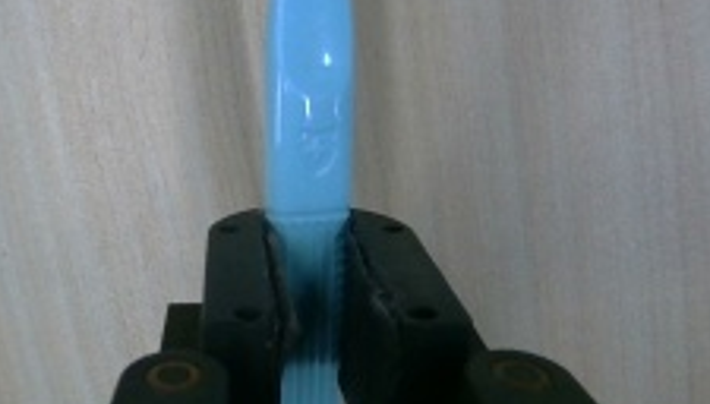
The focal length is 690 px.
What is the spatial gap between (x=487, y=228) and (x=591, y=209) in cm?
1.9

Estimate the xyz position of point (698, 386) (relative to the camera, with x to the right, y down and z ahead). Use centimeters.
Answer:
(6.6, 3.6, 14.3)

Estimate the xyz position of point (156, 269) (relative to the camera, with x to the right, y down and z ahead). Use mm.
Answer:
(-38, 13, 127)

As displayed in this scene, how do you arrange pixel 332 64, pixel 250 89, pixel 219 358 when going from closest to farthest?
pixel 219 358 → pixel 332 64 → pixel 250 89

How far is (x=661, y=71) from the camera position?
13.3cm

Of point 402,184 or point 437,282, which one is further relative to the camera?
point 402,184

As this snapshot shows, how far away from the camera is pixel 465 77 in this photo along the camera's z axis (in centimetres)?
12.9

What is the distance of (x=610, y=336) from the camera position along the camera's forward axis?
14.0 cm

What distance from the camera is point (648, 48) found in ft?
0.433

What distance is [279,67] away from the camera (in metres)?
0.093

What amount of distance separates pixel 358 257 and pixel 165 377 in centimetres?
3.2

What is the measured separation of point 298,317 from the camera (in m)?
0.099

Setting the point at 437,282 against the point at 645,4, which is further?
the point at 645,4

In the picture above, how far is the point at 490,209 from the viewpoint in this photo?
0.133m

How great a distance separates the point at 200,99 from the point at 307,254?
1.67 inches

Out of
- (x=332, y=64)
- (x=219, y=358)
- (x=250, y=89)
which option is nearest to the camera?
(x=219, y=358)

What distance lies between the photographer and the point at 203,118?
0.407ft

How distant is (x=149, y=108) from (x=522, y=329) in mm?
82

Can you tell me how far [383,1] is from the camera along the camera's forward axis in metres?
0.125

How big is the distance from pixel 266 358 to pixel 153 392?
1.4 cm

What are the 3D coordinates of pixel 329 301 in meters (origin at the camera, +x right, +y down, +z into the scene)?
(-0.004, 0.014, 0.100)

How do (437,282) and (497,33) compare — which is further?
(497,33)
